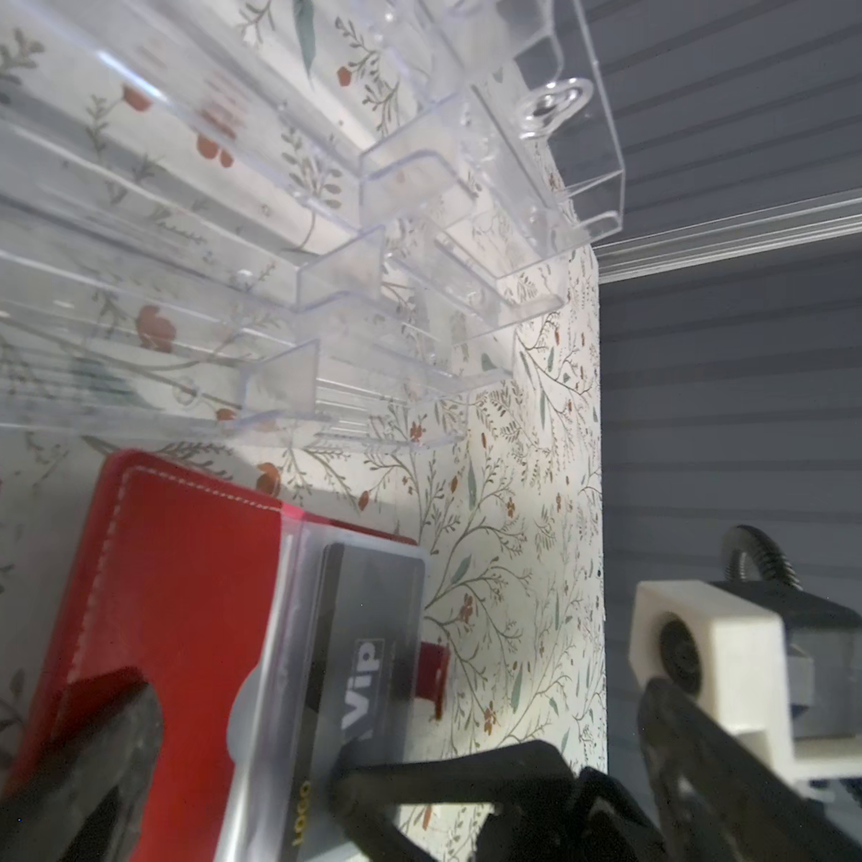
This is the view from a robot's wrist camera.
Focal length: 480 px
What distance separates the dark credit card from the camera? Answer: 15.3 cm
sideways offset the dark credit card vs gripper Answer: left 1.1 cm
